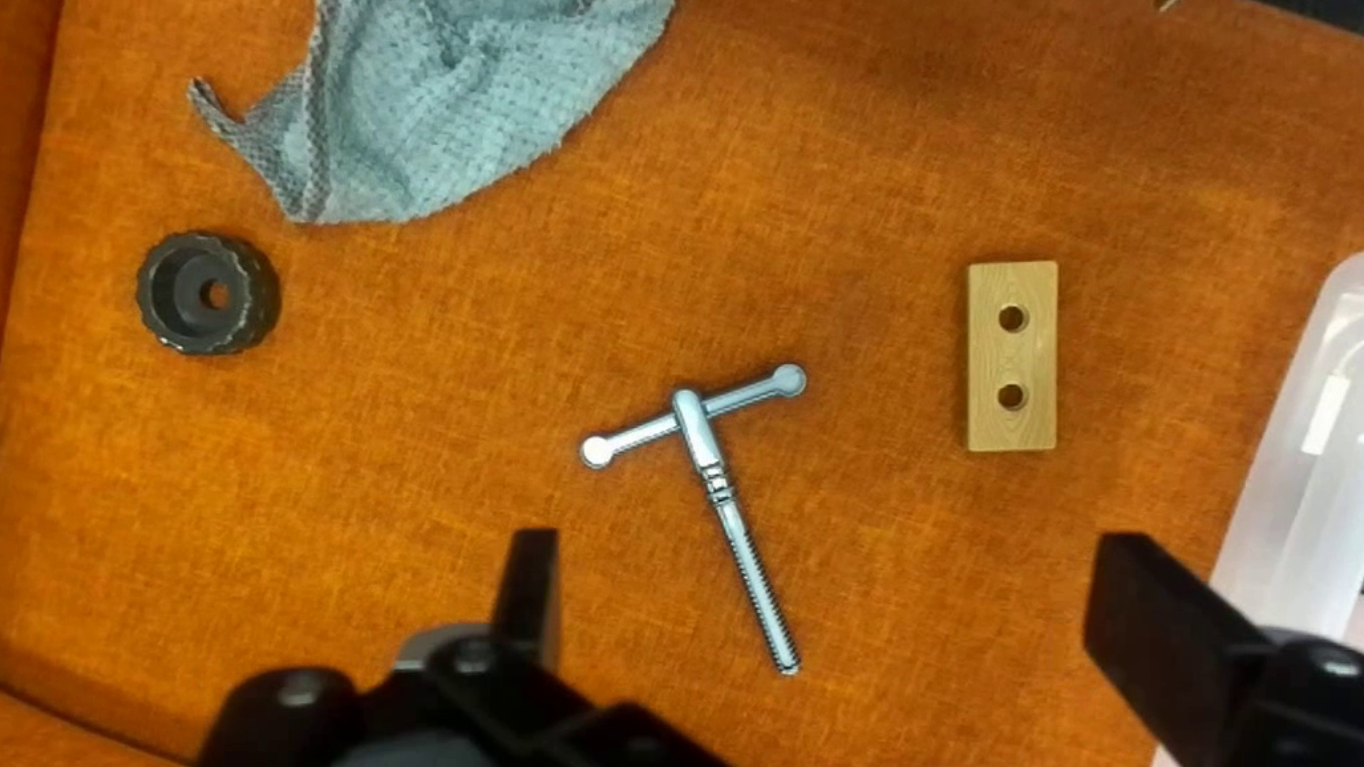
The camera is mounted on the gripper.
If the grey cloth @ [462, 99] stays put, which way does the wooden block @ [1012, 358] go to reach it, right or left?

left

Horizontally in the photo, is the path from the wooden block @ [1012, 358] to the dark round knob to the right or to the left?

left

With the grey cloth @ [462, 99] as the fixed target, is the wooden block @ [1012, 358] moved down or up in the image?

up

Does the wooden block @ [1012, 358] measure more than 9.4 cm in width?

no

